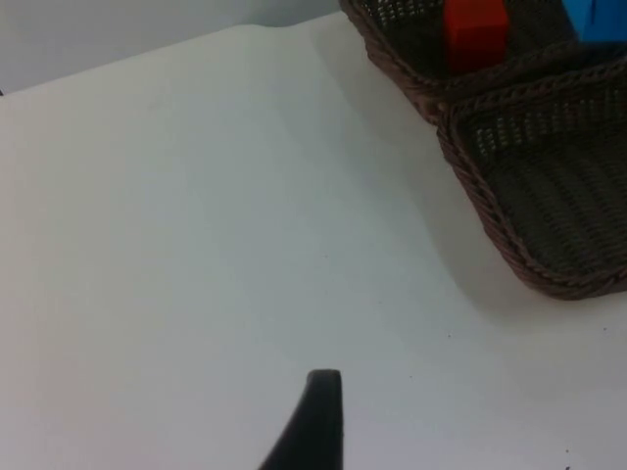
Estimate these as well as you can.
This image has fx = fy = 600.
> What is the distance between the camera and the spot at pixel (161, 40) (cm)? Number only.
66.1
> Let me check the distance from the spot at pixel (264, 239) to the spot at pixel (362, 161). Measure in cm. Number only.
12.1
> Guess how far the spot at pixel (109, 172) is from the lens. Measure in cm. Number only.
56.9
> Distance of the spot at pixel (241, 419) relative to the spot at pixel (232, 318) (cm)? Number only.
8.1
> distance camera the spot at pixel (208, 316)
Measure in cm. Number only.
47.1
> Which is the far one, the spot at pixel (362, 161) or the spot at pixel (232, 318)?
spot at pixel (362, 161)
> When you look at this picture and think about how far things are from the camera, which would you say is nearer, the spot at pixel (241, 419) or the spot at pixel (264, 239)?
spot at pixel (241, 419)
> need distance the spot at pixel (208, 316) to the spot at pixel (161, 40)
Measure in cm. Number only.
34.8
